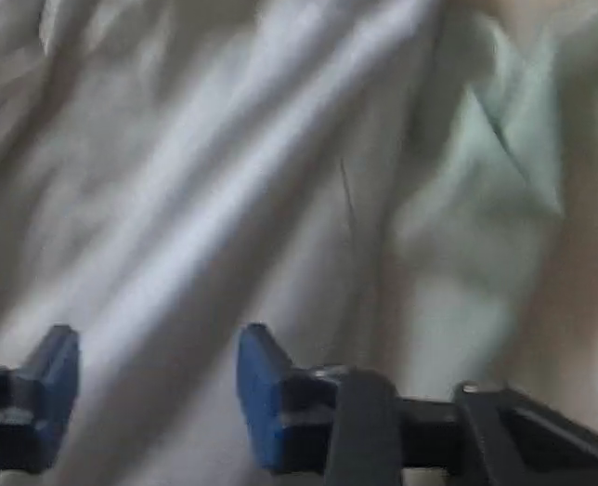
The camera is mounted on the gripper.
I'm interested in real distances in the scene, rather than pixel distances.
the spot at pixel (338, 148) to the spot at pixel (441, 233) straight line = 4.2 cm
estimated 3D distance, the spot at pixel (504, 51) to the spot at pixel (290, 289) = 10.5 cm
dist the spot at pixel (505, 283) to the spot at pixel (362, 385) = 9.6 cm
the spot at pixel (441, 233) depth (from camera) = 19.0 cm
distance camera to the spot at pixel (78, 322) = 21.0 cm
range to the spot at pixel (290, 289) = 18.8 cm
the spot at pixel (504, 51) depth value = 21.4 cm
